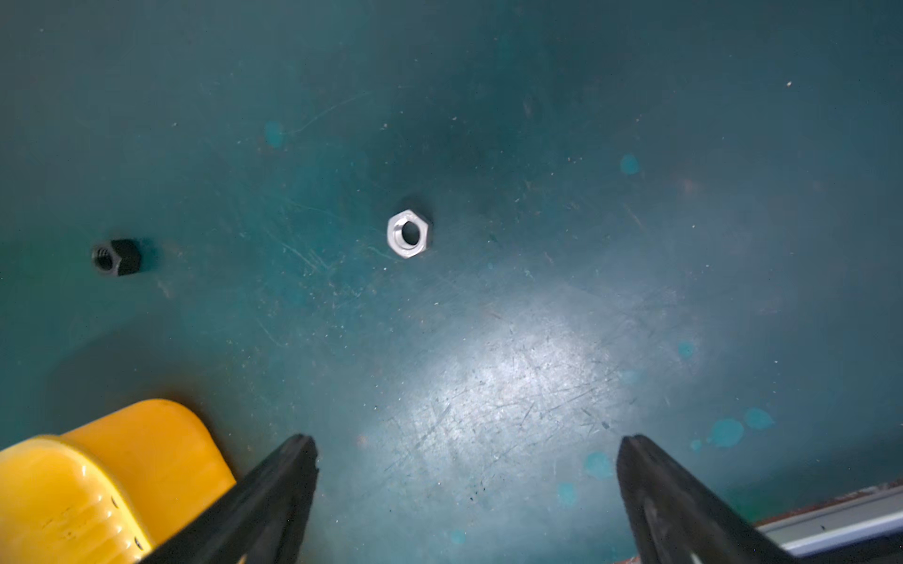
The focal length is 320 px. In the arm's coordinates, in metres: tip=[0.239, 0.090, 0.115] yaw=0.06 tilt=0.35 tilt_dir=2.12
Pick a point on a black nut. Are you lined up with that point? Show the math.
Black nut: pixel (116, 257)
Spot straight below the gripper: (485, 336)
Gap right in the image ~ -0.253 m
Gap up in the image ~ 0.042 m
Image right, in the arm's axes = (cos(yaw), sin(yaw)) = (cos(0.06), sin(0.06)) = (0.998, 0.060)
Image up, in the arm's axes = (-sin(yaw), cos(yaw)) = (-0.060, 0.998)
Move = gap right * image right + gap up * image up = -0.253 * (0.998, 0.060) + 0.042 * (-0.060, 0.998) = (-0.255, 0.027) m
New position = tip + move = (0.239, 0.090) + (-0.255, 0.027) = (-0.016, 0.117) m
Length of the move = sqrt((-0.255)**2 + 0.027**2) = 0.256 m
Lined up (within 0.02 m)? 0.256 >= 0.02, so no
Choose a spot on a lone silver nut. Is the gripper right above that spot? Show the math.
Lone silver nut: pixel (410, 233)
Spot straight below the gripper: (485, 336)
Gap right in the image ~ -0.047 m
Gap up in the image ~ 0.059 m
Image right, in the arm's axes = (cos(yaw), sin(yaw)) = (cos(0.06), sin(0.06)) = (0.998, 0.060)
Image up, in the arm's axes = (-sin(yaw), cos(yaw)) = (-0.060, 0.998)
Move = gap right * image right + gap up * image up = -0.047 * (0.998, 0.060) + 0.059 * (-0.060, 0.998) = (-0.050, 0.056) m
New position = tip + move = (0.239, 0.090) + (-0.050, 0.056) = (0.189, 0.146) m
Length of the move = sqrt((-0.050)**2 + 0.056**2) = 0.075 m
Lined up (within 0.02 m)? 0.075 >= 0.02, so no
